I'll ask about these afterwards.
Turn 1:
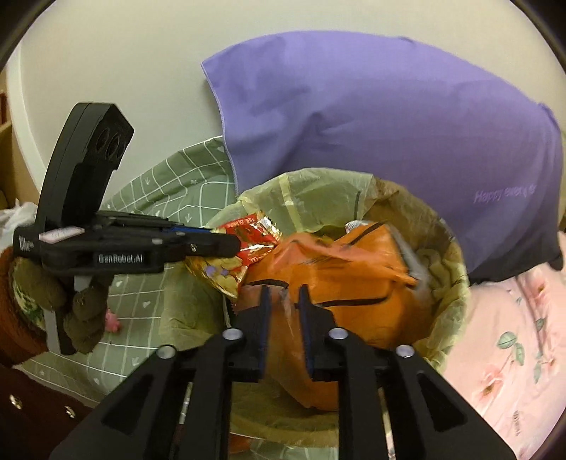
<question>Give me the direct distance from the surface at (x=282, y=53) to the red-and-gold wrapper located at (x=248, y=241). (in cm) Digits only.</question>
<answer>27.2</answer>
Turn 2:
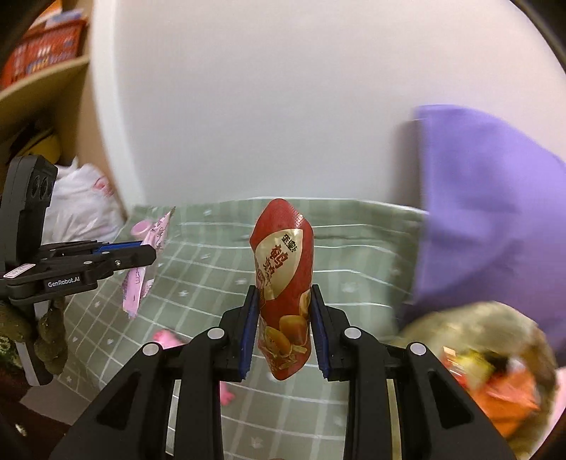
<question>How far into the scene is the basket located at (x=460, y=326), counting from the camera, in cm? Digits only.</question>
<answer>14.8</answer>
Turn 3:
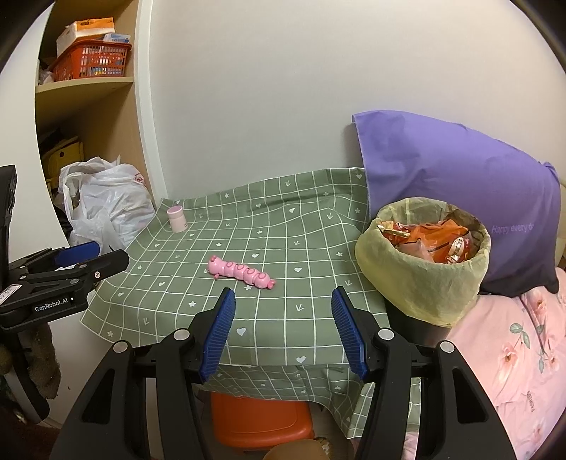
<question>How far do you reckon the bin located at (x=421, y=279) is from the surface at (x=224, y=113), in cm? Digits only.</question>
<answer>58.3</answer>
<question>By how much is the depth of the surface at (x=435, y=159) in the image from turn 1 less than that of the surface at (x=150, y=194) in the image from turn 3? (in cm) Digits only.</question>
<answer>32.6</answer>
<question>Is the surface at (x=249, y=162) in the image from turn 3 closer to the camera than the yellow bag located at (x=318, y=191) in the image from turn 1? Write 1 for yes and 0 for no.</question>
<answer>0</answer>
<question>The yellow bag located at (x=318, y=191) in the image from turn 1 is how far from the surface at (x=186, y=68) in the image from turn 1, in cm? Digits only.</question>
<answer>33.5</answer>
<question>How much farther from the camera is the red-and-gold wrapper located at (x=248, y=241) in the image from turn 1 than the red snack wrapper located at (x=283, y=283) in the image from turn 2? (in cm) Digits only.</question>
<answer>8.0</answer>
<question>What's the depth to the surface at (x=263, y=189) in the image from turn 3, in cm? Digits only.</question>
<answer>58.8</answer>
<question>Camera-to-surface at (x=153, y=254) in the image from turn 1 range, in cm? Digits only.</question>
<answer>10.3</answer>
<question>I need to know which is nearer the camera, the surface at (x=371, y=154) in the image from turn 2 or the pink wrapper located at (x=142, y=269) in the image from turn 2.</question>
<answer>pink wrapper located at (x=142, y=269) in the image from turn 2</answer>
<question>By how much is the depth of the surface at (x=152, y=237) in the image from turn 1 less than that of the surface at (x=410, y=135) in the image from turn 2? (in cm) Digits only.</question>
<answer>14.3</answer>
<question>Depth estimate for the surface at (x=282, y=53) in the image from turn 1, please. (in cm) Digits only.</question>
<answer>23.0</answer>
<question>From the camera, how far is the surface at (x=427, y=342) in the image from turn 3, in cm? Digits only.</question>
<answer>32.2</answer>
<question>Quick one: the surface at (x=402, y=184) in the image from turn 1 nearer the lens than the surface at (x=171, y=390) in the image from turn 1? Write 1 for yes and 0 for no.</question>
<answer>0</answer>
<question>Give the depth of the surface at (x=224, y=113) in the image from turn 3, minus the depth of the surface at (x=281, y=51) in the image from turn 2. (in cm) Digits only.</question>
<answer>28.5</answer>
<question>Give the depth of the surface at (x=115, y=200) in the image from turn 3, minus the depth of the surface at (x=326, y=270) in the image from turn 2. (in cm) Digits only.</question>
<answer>10.8</answer>
